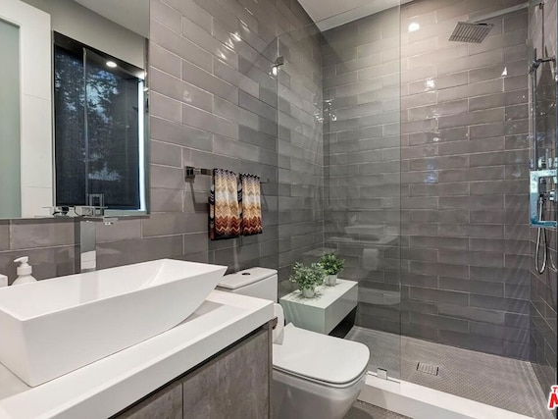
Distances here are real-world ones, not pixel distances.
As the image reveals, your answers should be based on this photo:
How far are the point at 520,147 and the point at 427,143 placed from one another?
25.8 inches

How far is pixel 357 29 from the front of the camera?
2525 mm

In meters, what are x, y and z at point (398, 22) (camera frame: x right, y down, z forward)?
(1.01, -1.58, 2.41)

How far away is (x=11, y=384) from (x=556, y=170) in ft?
7.56

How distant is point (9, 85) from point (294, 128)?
6.30 feet

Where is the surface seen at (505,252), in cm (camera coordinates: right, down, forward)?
(182, 35, 228)

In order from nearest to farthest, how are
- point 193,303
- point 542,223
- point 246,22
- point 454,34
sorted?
point 193,303 → point 542,223 → point 246,22 → point 454,34

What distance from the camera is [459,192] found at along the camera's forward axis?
7.95 feet

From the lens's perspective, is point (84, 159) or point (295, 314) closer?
point (84, 159)

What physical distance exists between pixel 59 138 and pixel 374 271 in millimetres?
2228

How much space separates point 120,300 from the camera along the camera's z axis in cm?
71

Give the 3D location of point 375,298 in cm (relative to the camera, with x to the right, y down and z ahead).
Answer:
(81, 75, 241)

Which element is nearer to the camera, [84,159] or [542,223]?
[84,159]

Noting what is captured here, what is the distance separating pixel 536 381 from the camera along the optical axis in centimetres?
195

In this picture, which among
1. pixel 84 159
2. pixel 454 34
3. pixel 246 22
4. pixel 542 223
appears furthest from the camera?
pixel 454 34

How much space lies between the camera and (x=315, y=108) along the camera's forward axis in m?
2.70

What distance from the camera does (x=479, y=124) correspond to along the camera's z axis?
7.68 feet

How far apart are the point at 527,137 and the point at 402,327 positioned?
1.83 m

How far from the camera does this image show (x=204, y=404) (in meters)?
0.76

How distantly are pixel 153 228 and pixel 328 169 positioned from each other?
178 cm

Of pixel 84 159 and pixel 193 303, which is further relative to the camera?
pixel 84 159

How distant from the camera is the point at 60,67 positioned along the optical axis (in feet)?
3.43

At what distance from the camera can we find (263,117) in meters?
2.19
